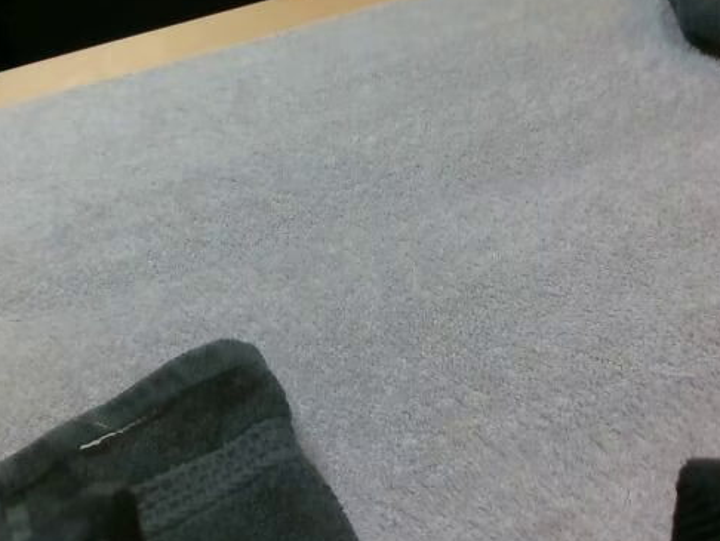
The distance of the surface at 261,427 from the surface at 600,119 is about 282 mm.
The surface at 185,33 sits 673 mm from the camera.
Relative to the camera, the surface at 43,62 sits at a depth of 681 mm.
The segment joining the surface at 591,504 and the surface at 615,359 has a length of 75 mm.
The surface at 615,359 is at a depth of 394 mm.
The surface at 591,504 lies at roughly 343 mm from the camera.
